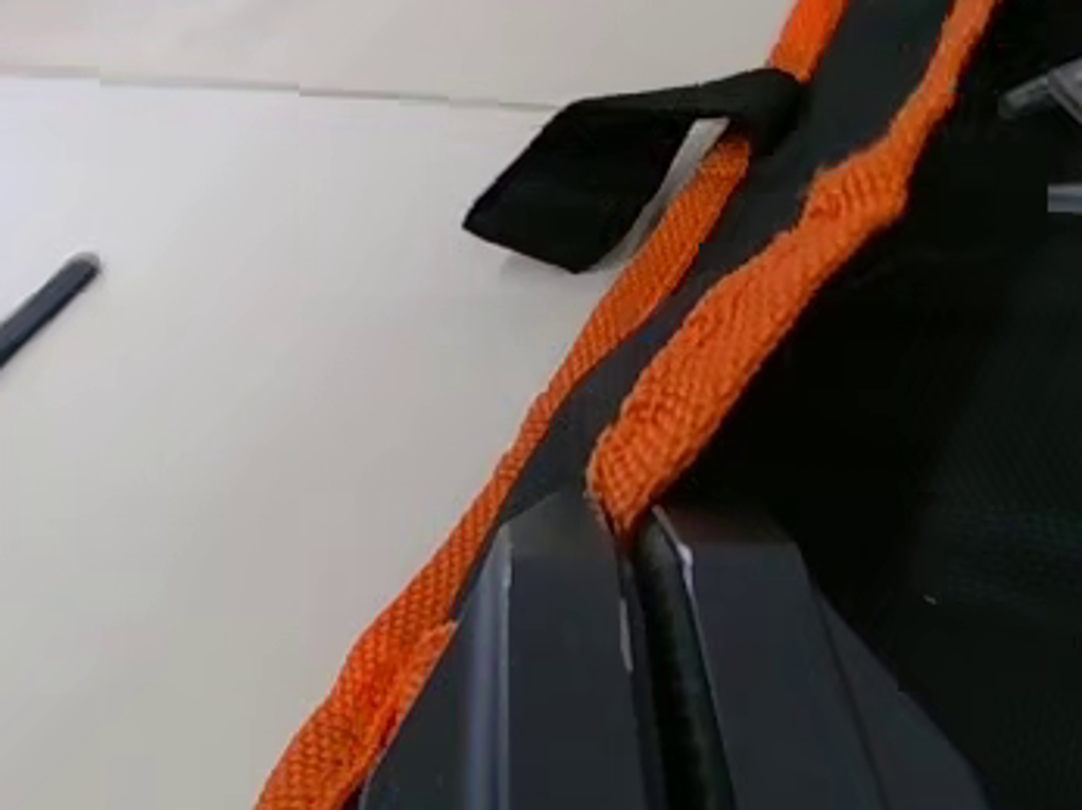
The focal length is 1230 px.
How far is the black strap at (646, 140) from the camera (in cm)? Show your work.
Real size ≈ 4.8 cm
Endpoints: (497, 241), (747, 72)
Size in the image = √((747 − 497)² + (241 − 72)²) = 302 px
Distance from the camera = focal length × real size ÷ size in the image = 1230 × 4.8 ÷ 302 = 19.5 cm
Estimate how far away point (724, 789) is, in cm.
6.3
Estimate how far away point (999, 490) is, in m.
0.140
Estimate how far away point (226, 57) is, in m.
0.308
